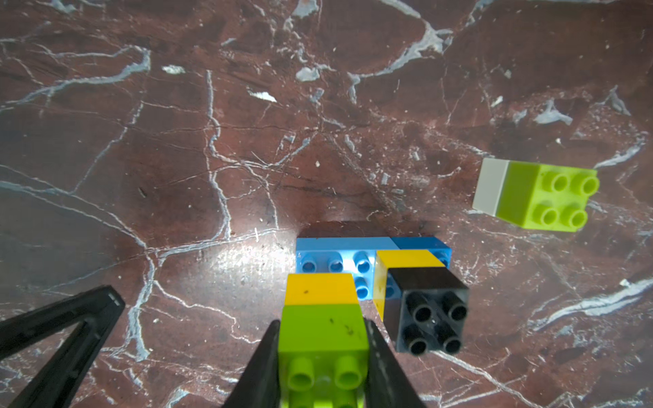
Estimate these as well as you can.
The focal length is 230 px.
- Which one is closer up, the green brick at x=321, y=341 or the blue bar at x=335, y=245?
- Looks like the green brick.
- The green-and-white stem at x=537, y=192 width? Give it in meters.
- Around 0.032 m across.
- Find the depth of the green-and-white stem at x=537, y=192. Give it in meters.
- The green-and-white stem at x=537, y=192 sits about 0.116 m away.
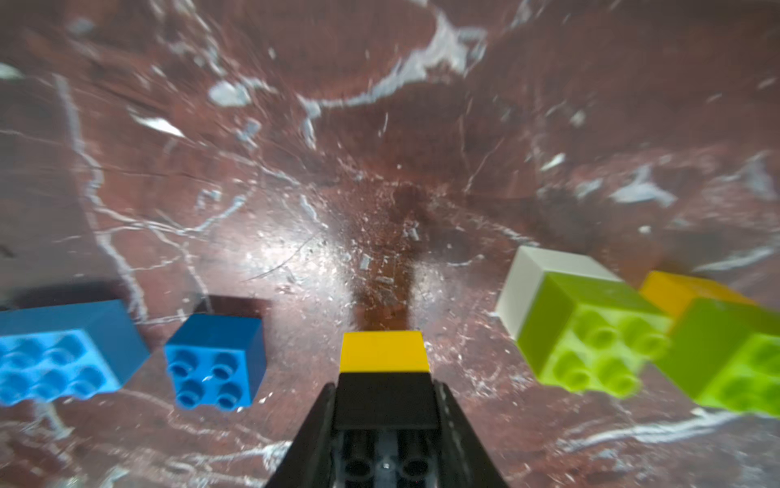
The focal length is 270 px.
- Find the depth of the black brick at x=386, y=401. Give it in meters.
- The black brick at x=386, y=401 sits about 0.081 m away.
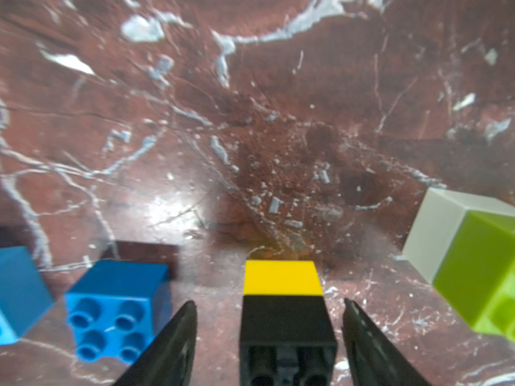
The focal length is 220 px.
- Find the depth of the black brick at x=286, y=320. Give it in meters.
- The black brick at x=286, y=320 sits about 0.074 m away.
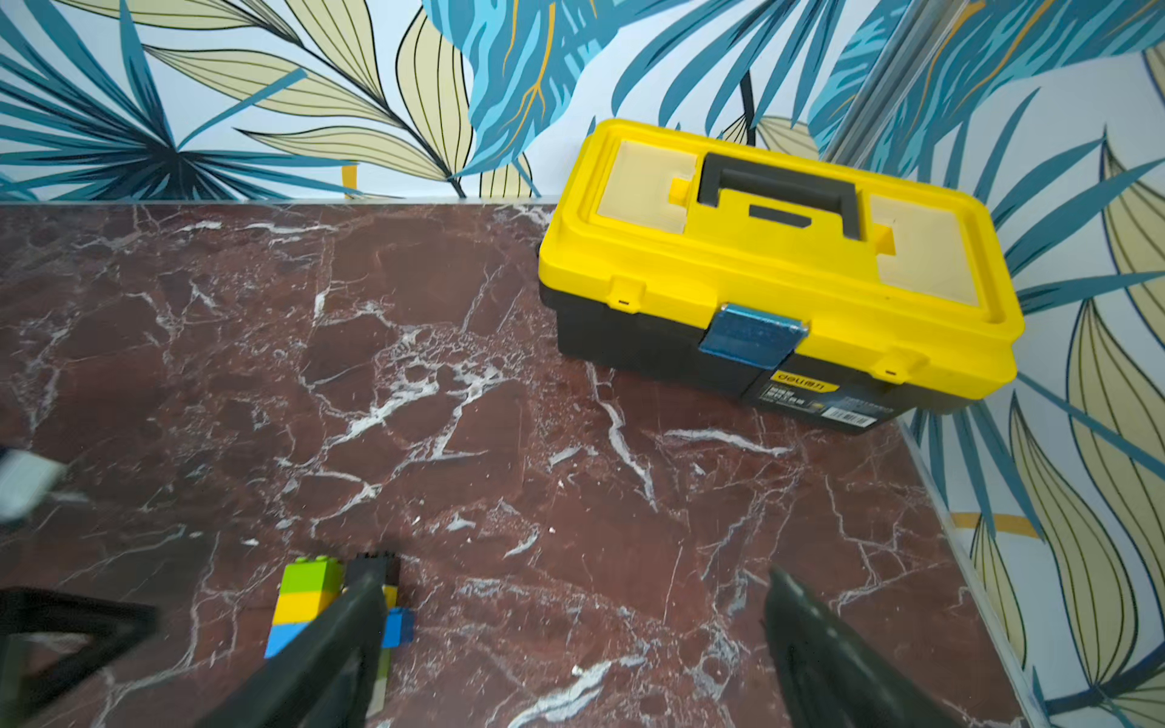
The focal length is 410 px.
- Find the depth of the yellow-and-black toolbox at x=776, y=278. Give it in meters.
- The yellow-and-black toolbox at x=776, y=278 sits about 0.296 m away.
